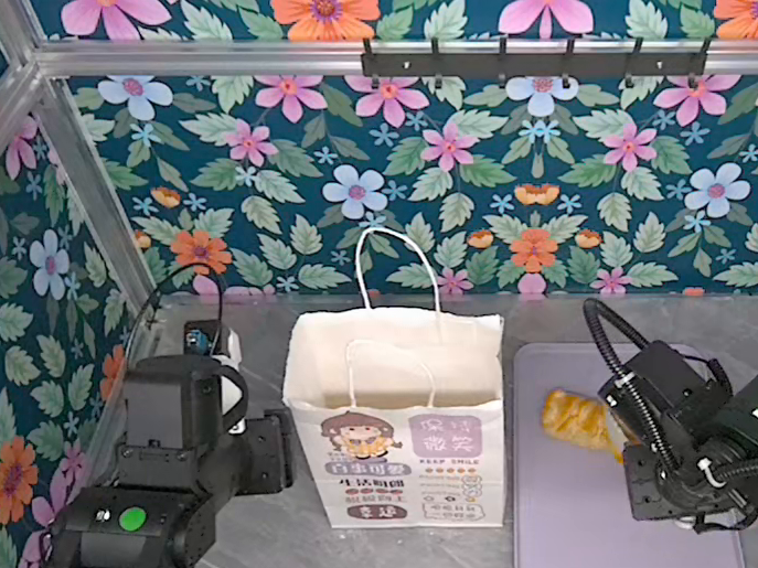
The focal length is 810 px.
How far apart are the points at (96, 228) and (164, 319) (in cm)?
17.6
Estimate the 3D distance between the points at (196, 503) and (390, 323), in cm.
36.9
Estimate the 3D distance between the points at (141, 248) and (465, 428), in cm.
67.8
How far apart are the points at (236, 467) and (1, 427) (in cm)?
48.1
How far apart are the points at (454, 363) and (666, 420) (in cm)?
36.5
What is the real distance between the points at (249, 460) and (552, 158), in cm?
61.9
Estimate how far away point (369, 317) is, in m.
0.849
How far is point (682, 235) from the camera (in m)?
1.182
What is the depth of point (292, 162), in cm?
108.7
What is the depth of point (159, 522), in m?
0.496
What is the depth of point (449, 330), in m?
0.859
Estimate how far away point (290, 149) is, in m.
1.067
